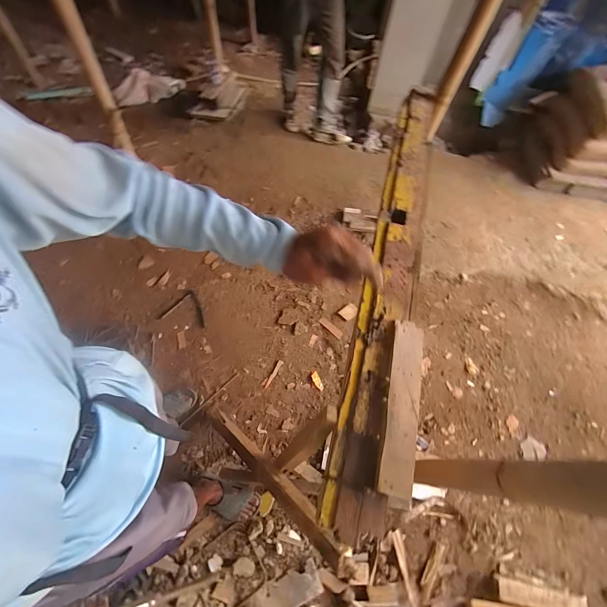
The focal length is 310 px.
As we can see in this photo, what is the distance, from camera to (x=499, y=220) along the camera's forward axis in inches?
73.42

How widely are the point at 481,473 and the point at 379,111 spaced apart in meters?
2.62

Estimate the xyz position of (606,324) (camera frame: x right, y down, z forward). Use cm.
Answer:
(159.9, 11.0, 161.4)

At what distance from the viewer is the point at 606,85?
5.719 feet

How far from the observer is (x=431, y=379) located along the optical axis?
1453 millimetres

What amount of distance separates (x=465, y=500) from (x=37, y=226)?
1530 millimetres

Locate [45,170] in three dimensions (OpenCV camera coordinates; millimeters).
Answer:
(-231, -119, 274)

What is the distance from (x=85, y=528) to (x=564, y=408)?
1.83 m

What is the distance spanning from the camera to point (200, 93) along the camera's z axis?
88.88 inches

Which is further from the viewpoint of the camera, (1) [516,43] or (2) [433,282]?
(1) [516,43]

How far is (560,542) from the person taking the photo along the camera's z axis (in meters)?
1.21

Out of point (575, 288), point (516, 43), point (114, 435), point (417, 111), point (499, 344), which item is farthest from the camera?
point (516, 43)

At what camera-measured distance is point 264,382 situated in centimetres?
139.2

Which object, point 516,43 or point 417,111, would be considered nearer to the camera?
point 417,111

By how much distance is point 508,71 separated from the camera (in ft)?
6.72

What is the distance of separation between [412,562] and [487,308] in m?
1.18

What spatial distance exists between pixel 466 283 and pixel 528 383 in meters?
0.56

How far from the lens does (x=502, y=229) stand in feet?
6.03

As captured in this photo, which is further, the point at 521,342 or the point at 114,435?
the point at 521,342

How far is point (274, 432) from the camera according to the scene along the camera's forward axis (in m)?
1.30

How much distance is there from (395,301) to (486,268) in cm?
126.3

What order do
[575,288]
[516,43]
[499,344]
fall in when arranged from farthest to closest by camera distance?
[516,43] > [575,288] > [499,344]

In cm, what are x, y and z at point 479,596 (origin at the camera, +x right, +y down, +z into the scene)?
(60.6, 101.0, 105.5)
